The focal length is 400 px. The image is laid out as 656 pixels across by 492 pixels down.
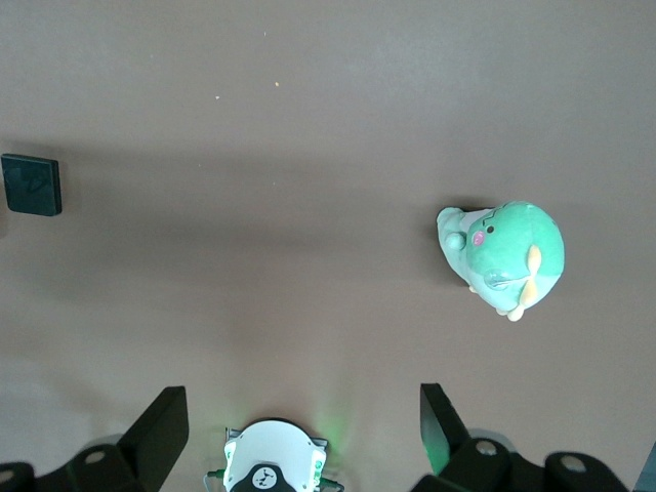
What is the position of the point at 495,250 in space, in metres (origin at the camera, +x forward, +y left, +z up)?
(0.421, -0.176, -0.003)

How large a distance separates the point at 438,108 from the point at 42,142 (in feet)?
1.839

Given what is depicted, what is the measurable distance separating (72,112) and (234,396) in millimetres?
516

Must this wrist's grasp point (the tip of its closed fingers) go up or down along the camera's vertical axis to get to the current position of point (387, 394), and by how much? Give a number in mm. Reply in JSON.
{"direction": "down", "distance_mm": 195}

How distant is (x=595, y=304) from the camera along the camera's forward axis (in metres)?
0.613

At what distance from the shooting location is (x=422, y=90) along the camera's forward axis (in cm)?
52.0

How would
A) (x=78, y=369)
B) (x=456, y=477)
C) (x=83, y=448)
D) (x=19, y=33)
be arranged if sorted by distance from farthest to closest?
(x=83, y=448) > (x=78, y=369) > (x=19, y=33) > (x=456, y=477)

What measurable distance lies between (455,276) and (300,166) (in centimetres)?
28.6

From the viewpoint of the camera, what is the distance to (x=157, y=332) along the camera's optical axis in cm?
66.6

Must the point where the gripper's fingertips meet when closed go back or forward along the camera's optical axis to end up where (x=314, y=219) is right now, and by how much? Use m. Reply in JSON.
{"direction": "forward", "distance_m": 0.423}

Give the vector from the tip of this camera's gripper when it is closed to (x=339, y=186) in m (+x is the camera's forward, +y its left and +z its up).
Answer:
(0.404, -0.024, 0.148)

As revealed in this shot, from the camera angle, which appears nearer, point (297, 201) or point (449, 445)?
point (449, 445)

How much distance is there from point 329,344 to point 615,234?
0.463 metres

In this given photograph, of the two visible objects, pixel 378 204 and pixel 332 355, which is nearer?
pixel 378 204

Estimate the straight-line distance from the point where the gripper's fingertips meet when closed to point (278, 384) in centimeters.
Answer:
56.4

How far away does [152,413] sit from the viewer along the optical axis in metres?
0.127

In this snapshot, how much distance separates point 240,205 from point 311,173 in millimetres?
115

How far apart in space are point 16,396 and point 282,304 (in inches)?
21.41

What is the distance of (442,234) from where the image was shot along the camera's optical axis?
1.776 feet

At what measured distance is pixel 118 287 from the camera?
2.101ft

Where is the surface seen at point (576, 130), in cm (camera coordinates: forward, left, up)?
(52.7, -33.0, 15.7)

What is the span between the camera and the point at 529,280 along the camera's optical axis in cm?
41.3

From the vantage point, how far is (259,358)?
67.5 centimetres

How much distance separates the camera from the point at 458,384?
675 millimetres

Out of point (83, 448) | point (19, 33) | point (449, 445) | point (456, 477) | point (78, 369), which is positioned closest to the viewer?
point (456, 477)

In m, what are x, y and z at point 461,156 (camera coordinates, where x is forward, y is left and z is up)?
(0.546, -0.181, 0.126)

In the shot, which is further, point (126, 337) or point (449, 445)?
point (126, 337)
